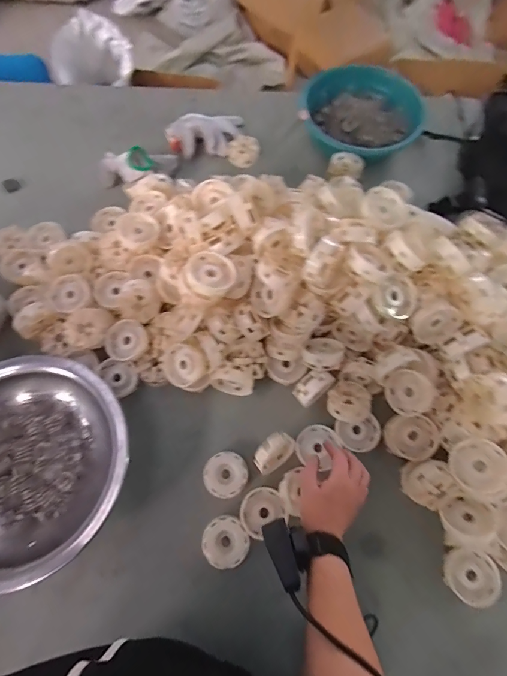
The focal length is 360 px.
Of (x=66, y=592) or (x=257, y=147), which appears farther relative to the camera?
(x=257, y=147)

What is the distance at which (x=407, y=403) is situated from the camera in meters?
0.542

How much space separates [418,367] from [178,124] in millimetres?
722

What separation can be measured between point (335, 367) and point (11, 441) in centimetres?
52.6

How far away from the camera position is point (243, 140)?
0.805 metres

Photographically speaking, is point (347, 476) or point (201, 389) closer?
point (347, 476)

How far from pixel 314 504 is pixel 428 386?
9.23 inches

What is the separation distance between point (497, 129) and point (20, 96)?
44.25 inches

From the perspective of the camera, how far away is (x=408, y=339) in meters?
0.597

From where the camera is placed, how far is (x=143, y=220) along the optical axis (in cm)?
61.6

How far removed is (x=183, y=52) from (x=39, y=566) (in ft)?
7.558

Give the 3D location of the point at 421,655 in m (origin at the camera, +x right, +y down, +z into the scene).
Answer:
(0.235, 0.444, 0.504)

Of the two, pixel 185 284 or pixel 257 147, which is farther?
pixel 257 147

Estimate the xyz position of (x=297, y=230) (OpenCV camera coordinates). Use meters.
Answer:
(0.061, -0.149, 0.498)

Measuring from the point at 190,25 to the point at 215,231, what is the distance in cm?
202.4

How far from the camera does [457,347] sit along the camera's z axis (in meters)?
0.527

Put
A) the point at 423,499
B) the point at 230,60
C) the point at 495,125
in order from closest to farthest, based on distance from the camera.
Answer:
the point at 423,499 → the point at 495,125 → the point at 230,60

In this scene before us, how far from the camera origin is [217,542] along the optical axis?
52.2 cm

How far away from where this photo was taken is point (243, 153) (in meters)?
0.793

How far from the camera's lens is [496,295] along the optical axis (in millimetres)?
506

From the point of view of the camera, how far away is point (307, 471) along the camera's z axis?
21.26 inches

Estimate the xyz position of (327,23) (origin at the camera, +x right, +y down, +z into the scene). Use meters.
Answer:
(0.322, -1.367, 1.567)

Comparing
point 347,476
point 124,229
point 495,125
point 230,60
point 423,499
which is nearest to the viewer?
point 347,476
